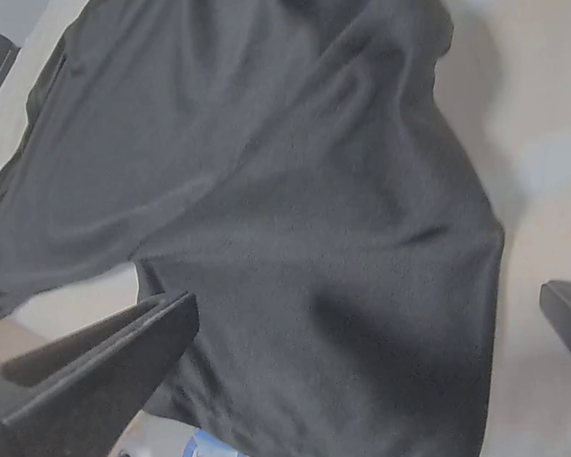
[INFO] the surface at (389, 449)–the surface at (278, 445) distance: 43 mm.
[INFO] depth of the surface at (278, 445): 131 mm.
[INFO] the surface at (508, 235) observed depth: 94 mm.
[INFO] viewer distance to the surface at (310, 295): 124 mm.
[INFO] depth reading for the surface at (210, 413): 152 mm.
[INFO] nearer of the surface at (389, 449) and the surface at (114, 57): The surface at (389, 449).
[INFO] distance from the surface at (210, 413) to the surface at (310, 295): 71 mm.
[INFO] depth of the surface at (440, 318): 101 mm.
